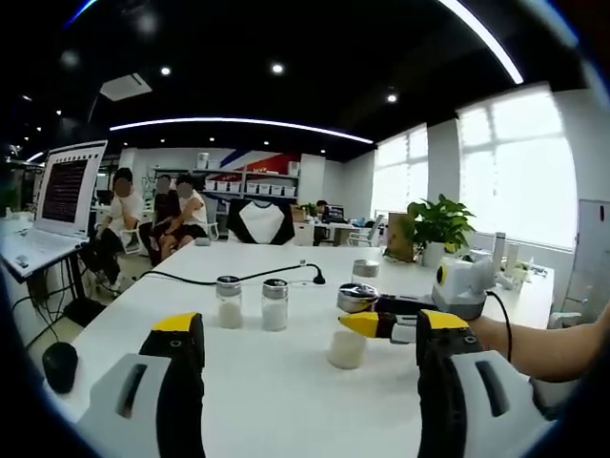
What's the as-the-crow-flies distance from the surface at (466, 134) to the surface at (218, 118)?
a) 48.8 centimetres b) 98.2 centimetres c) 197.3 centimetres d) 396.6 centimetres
d)
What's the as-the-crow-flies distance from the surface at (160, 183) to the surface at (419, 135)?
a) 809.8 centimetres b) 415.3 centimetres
b)
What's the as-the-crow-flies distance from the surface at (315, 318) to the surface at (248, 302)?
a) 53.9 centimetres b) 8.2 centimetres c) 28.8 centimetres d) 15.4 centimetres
d)
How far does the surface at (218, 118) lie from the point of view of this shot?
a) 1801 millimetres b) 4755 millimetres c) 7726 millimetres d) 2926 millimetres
d)
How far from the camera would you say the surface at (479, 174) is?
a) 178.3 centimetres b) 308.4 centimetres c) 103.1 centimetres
a)
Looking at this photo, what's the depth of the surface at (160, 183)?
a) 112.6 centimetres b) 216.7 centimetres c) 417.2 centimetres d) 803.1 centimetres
b)
